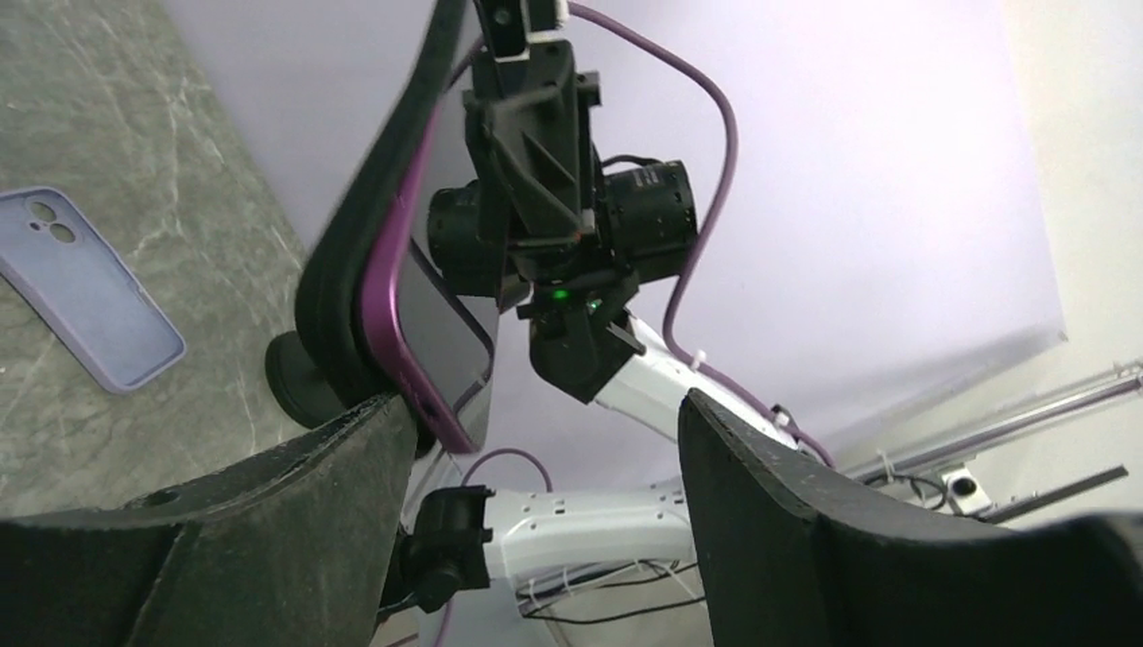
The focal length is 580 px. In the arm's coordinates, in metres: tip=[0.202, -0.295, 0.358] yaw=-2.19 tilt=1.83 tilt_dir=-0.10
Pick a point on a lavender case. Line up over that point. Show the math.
Lavender case: pixel (65, 270)
Going straight down, the gripper lands at: (459, 437)
Offset right in the image ~ -0.145 m
Offset up in the image ~ 0.260 m
Image right, in the arm's axes = (cos(yaw), sin(yaw)) = (cos(-2.19), sin(-2.19)) = (-0.580, -0.814)
Image up, in the arm's axes = (-sin(yaw), cos(yaw)) = (0.814, -0.580)
Move = offset right * image right + offset up * image up = -0.145 * (-0.580, -0.814) + 0.260 * (0.814, -0.580) = (0.296, -0.033) m
Target = tip + move = (0.202, -0.295) + (0.296, -0.033) = (0.498, -0.328) m
Distance to move = sqrt(0.296**2 + (-0.033)**2) = 0.298 m
Lined up to begin with (within 0.02 m)? 0.298 >= 0.02, so no
